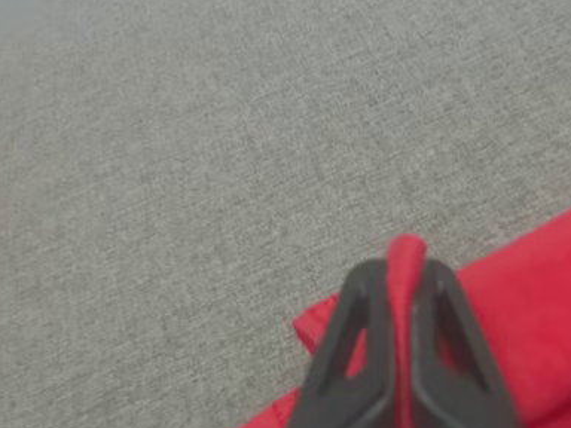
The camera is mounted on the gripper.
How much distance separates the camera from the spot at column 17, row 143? ~26.7 cm
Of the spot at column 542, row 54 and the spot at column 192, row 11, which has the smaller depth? the spot at column 542, row 54
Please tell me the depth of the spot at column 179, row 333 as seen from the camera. ~18.3 cm
